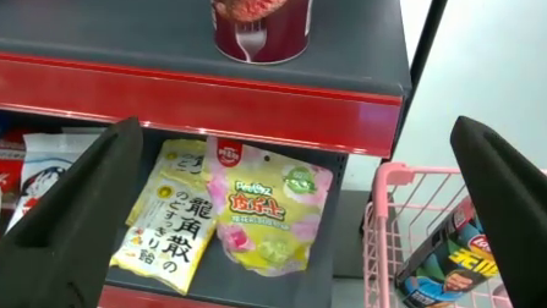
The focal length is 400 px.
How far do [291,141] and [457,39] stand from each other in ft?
6.958

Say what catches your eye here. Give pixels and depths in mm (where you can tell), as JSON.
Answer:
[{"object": "pink wire cart", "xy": [411, 175]}, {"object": "dark tube", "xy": [447, 273], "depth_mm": 424}]

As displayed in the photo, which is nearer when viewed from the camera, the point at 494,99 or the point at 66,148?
the point at 66,148

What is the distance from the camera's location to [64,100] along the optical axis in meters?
0.266

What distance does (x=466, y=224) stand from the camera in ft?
1.251

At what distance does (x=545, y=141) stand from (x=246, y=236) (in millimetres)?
1667

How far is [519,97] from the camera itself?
186.6cm

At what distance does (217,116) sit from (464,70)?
6.474ft

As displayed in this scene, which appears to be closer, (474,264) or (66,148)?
(474,264)

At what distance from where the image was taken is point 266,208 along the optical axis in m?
0.530

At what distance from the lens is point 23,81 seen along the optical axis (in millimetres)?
263

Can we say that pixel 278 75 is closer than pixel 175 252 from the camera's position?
Yes

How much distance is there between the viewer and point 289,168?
506mm

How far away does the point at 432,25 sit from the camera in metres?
0.725

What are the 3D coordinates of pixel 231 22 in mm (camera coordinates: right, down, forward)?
(-24, -77, 232)

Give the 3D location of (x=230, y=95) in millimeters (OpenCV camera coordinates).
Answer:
(-27, -36, 251)

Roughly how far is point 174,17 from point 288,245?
0.360m

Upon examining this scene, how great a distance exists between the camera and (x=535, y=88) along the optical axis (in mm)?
1904
